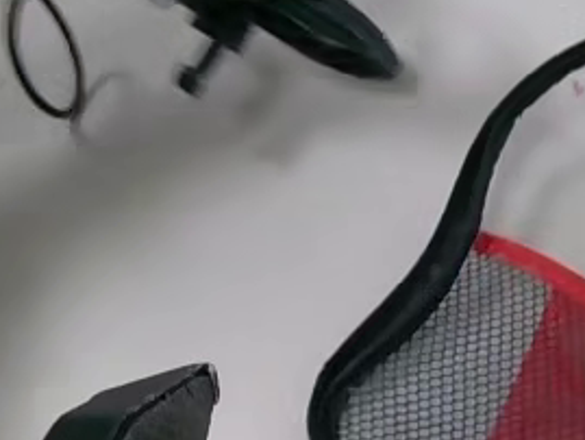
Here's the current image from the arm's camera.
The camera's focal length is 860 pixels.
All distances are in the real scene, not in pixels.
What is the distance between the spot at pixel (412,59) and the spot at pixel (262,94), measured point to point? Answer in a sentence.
The distance is about 82 mm.

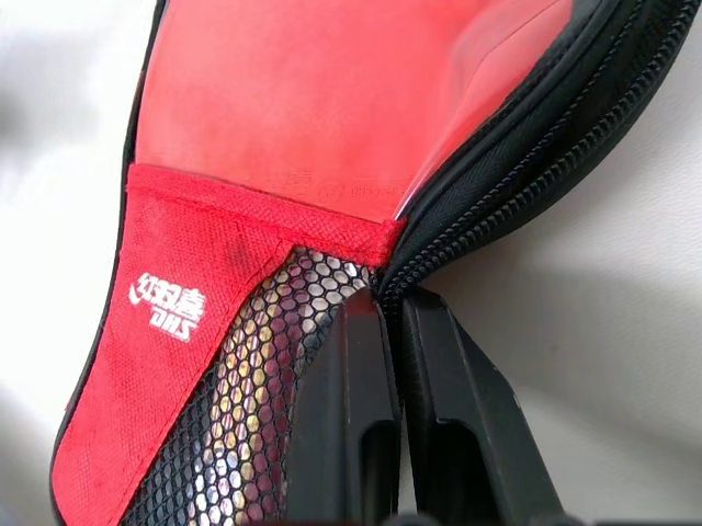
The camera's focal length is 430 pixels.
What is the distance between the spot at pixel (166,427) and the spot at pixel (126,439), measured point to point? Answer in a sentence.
The distance is about 20 mm.

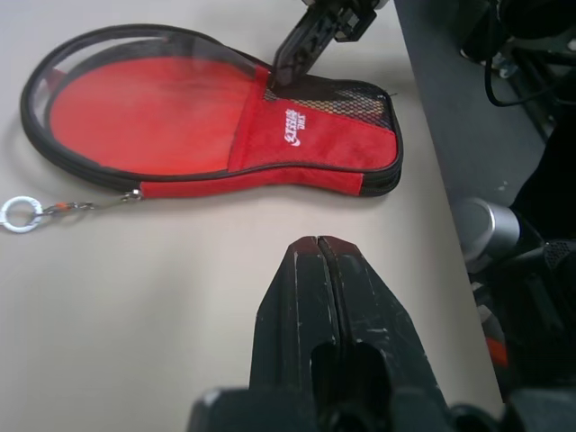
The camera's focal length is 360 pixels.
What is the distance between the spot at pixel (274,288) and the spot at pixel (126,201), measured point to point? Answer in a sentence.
The distance is about 171 mm.

